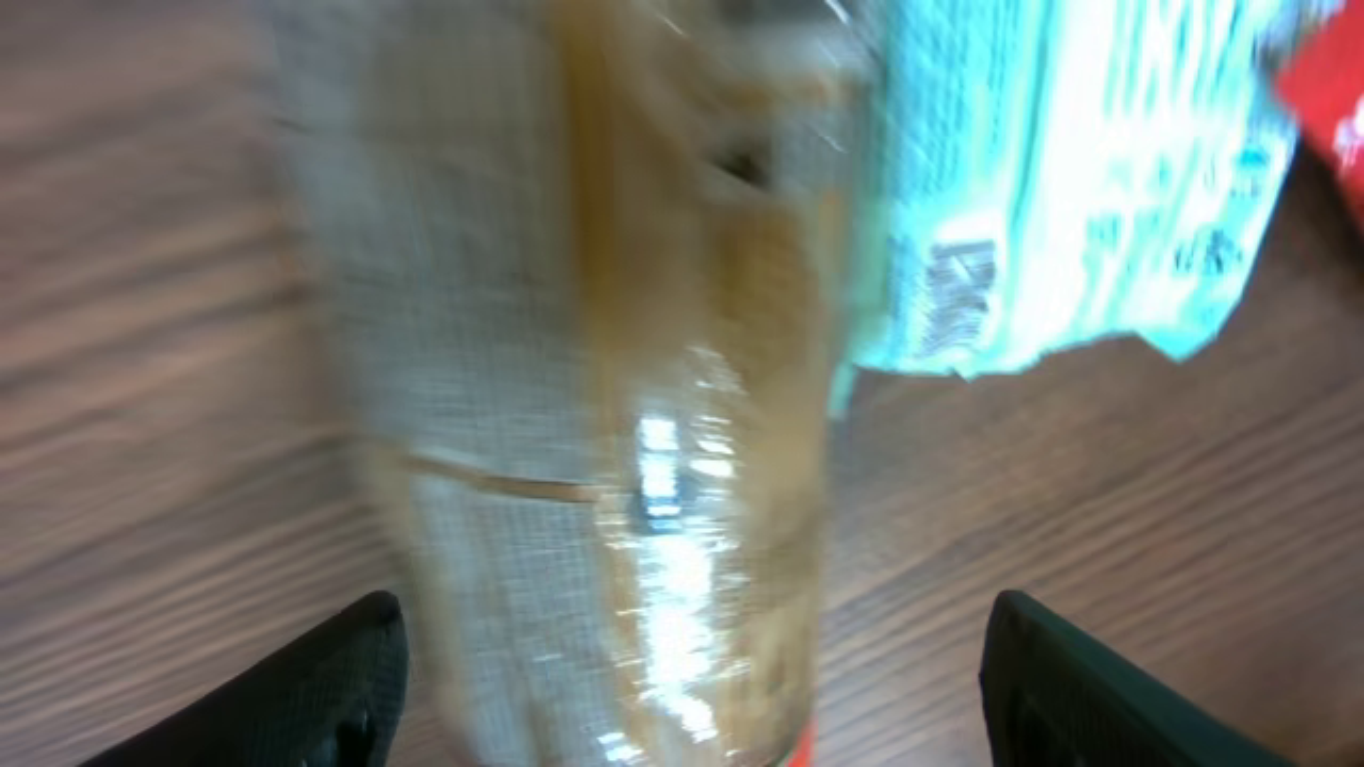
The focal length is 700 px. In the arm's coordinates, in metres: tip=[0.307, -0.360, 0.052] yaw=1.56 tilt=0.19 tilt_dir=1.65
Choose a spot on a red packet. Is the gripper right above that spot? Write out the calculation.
Red packet: at (1318, 84)
Where the gripper would land: (660, 550)
Gap right in the picture ≈ 0.100 m
Gap up in the picture ≈ 0.069 m
Picture right, in the arm's axes = (cos(yaw), sin(yaw)) = (cos(1.56), sin(1.56)) = (0.011, 1.000)
Picture up, in the arm's axes = (-sin(yaw), cos(yaw)) = (-1.000, 0.011)
Move = gap right · picture right + gap up · picture up = 0.100 · (0.011, 1.000) + 0.069 · (-1.000, 0.011) = (-0.068, 0.101) m
Goal = tip + move = (0.307, -0.360) + (-0.068, 0.101) = (0.239, -0.259) m
Distance to move = √((-0.068)² + 0.101²) = 0.122 m
Lined up (within 0.02 m)? 0.122 ≥ 0.02, so no
